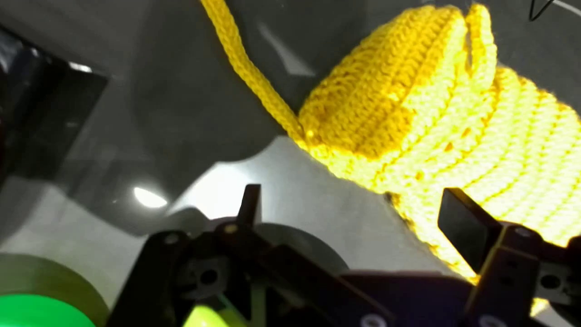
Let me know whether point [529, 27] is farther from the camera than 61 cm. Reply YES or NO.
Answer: NO
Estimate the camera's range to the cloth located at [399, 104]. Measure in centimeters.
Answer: Looks like 19 cm.
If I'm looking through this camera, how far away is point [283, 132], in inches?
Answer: Roughly 9 in.
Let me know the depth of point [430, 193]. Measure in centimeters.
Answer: Somewhere near 21 cm.
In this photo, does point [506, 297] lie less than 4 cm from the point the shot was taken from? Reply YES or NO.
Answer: NO
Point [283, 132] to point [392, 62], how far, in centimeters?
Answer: It's about 8 cm.
